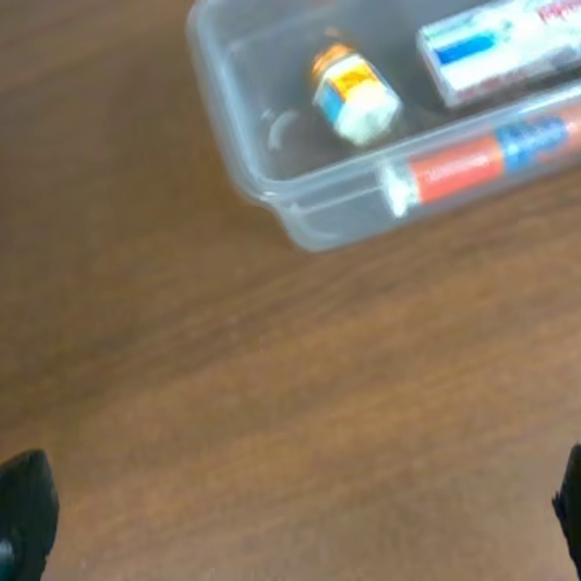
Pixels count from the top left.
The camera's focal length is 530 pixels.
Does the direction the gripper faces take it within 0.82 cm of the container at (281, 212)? No.
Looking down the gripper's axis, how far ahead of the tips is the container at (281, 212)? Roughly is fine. Approx. 19 cm.
